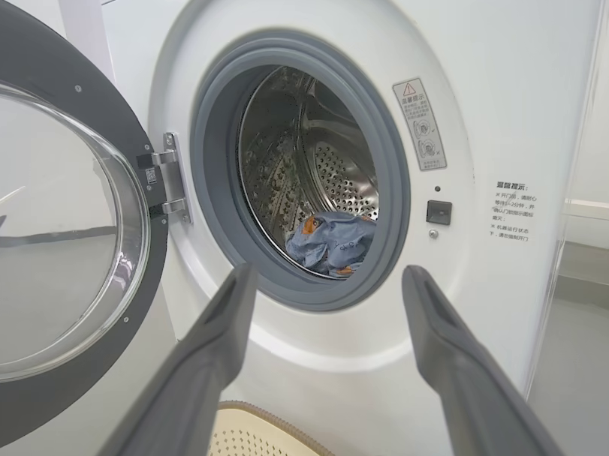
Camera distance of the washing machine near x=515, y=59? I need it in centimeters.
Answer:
The washing machine near x=515, y=59 appears at a camera distance of 25.8cm.
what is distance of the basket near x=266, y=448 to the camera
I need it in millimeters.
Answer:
Looking through the camera, the basket near x=266, y=448 is about 544mm away.
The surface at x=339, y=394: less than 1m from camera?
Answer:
Yes
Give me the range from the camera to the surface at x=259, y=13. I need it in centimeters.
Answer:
Seen from the camera, the surface at x=259, y=13 lies at a depth of 41.1cm.
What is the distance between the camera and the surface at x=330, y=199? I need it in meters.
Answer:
From where the picture was taken, the surface at x=330, y=199 is about 0.904m away.
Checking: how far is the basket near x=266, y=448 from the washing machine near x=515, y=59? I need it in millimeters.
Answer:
From the basket near x=266, y=448 to the washing machine near x=515, y=59 it is 576mm.
